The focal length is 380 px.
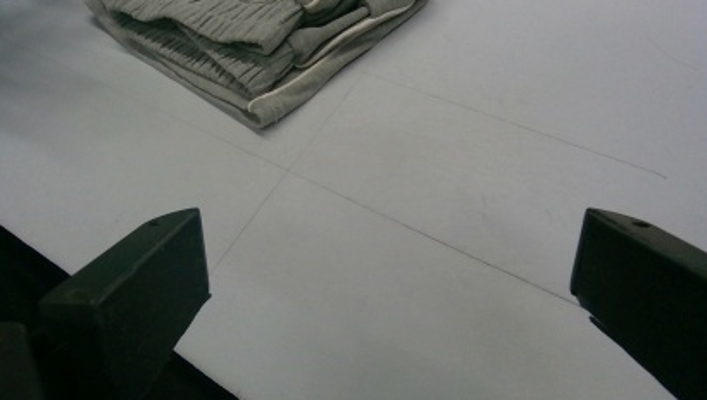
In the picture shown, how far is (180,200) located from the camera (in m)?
0.22

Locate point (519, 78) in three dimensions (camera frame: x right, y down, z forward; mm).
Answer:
(111, -81, 248)

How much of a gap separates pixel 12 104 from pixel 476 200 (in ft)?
1.06

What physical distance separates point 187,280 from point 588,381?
0.17 m

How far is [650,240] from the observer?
0.07 m

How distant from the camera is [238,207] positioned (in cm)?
21.2

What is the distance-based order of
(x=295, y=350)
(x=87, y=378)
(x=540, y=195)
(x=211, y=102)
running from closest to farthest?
1. (x=87, y=378)
2. (x=295, y=350)
3. (x=540, y=195)
4. (x=211, y=102)

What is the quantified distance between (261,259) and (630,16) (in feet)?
1.01

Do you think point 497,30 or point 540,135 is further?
point 497,30

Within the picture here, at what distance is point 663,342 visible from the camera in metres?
0.07

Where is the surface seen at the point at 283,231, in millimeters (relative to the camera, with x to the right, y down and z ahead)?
(-38, 17, 203)

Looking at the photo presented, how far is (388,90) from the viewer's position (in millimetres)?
250

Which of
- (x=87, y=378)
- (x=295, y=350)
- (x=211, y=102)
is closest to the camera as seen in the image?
(x=87, y=378)

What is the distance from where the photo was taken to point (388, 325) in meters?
0.17

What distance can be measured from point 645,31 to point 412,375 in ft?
0.93

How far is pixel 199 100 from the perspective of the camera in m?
0.26

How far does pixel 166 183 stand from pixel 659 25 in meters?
0.35

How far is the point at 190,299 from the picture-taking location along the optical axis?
83 mm

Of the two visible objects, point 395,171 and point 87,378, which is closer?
point 87,378

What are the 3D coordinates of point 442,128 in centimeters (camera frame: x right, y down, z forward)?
(5.5, -4.4, 23.1)

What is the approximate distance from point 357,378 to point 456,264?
0.233 feet

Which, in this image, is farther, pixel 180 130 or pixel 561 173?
pixel 180 130

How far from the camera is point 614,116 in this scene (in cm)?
22.7
